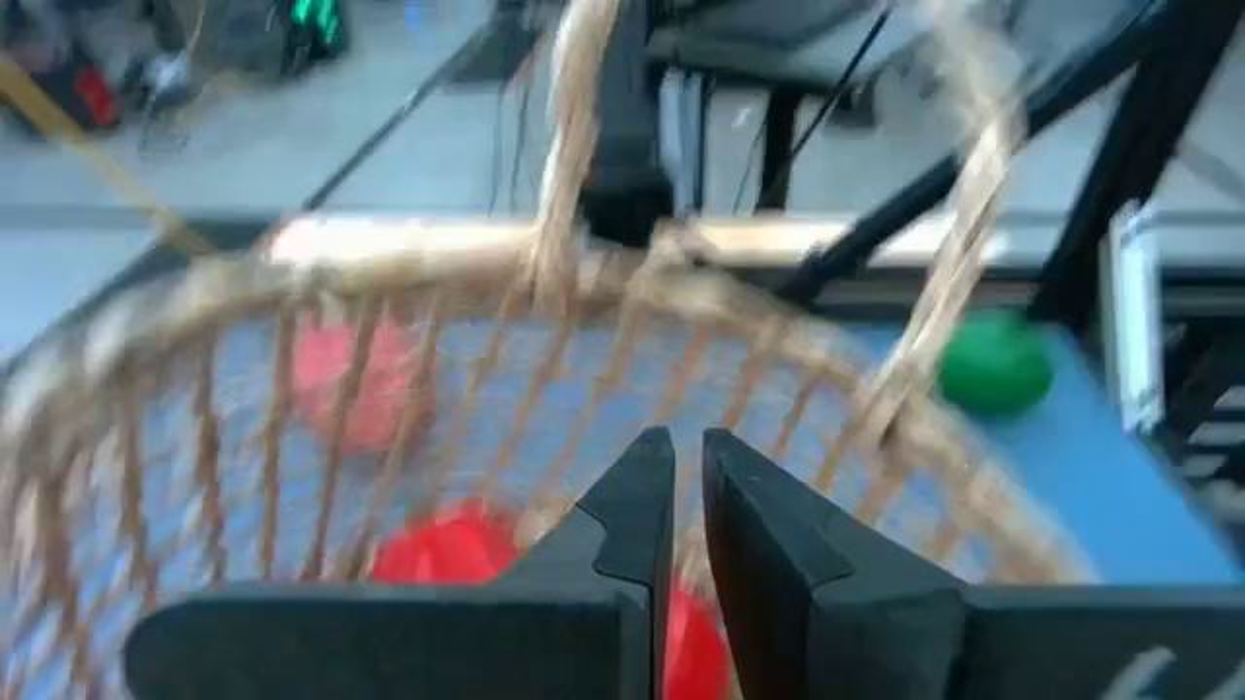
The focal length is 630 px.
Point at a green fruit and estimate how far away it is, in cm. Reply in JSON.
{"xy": [996, 372], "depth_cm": 40.5}
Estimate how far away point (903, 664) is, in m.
0.042
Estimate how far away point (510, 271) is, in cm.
20.1
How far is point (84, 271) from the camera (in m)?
2.232
